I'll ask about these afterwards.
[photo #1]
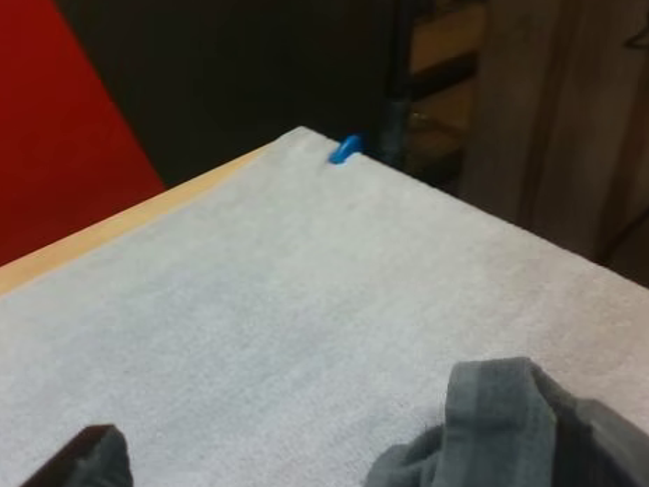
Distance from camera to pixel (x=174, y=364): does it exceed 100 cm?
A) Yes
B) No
B
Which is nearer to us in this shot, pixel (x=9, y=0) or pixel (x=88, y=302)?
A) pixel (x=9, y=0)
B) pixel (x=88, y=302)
B
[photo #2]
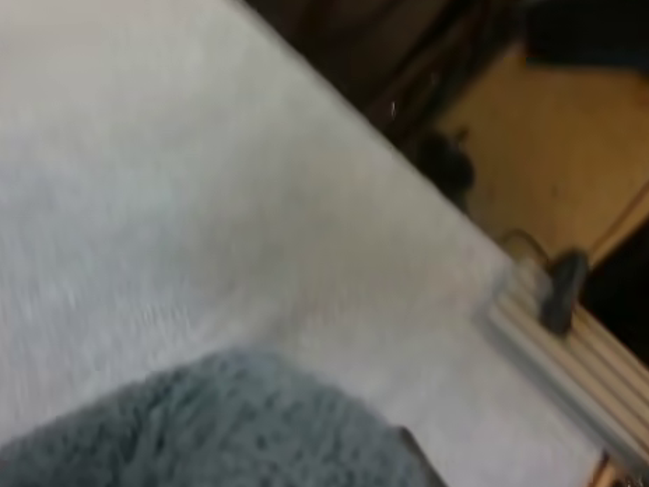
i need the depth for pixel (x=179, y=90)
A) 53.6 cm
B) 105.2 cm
A
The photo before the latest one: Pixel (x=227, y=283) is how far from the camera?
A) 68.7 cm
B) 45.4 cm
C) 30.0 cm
A
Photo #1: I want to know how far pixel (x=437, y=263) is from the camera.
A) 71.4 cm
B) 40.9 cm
A
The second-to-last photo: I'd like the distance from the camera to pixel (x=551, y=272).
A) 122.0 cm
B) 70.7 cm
B
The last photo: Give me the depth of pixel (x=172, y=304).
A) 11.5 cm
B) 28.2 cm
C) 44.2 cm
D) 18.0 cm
C
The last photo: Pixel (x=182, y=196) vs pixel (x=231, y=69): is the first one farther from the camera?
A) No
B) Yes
A
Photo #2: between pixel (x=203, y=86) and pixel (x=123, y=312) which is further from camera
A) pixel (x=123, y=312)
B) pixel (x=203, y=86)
B
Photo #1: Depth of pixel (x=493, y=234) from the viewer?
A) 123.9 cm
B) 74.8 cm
B
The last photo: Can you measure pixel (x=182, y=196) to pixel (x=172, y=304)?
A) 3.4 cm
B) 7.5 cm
B
